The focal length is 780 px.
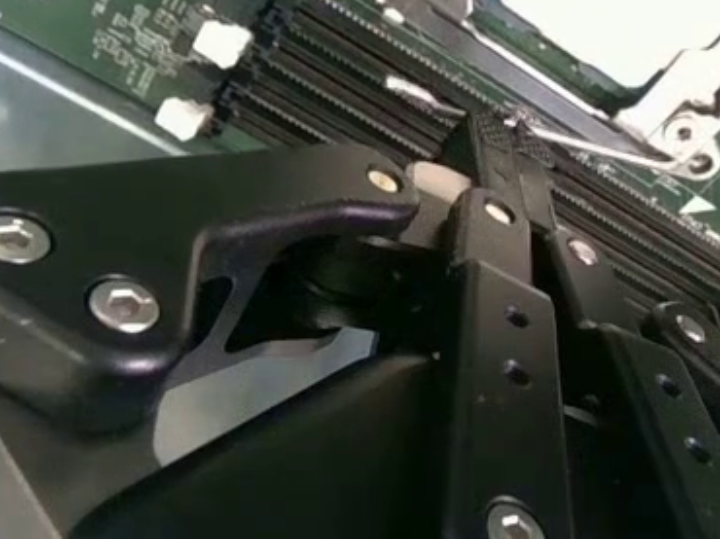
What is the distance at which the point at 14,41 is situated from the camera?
0.176m

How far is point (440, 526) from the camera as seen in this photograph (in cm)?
6.3

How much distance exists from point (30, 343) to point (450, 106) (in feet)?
0.399

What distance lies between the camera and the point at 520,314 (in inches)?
3.66

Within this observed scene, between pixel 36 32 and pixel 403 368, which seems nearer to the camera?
pixel 403 368

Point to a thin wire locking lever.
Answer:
(610, 148)

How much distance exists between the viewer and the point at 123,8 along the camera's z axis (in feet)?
0.553

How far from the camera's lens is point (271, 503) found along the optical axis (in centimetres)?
6.6

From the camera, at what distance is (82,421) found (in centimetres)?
7.2

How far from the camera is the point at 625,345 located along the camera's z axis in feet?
0.316

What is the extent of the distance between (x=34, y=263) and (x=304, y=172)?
0.130 feet

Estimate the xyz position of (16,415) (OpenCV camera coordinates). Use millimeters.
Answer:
(-30, 13, 72)

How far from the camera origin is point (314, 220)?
0.322ft

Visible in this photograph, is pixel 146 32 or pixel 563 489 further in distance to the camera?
pixel 146 32

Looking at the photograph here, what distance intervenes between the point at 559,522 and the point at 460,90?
0.120m

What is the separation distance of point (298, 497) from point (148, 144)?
0.424 feet

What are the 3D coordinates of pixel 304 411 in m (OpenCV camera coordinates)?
(-0.005, 0.013, 0.076)
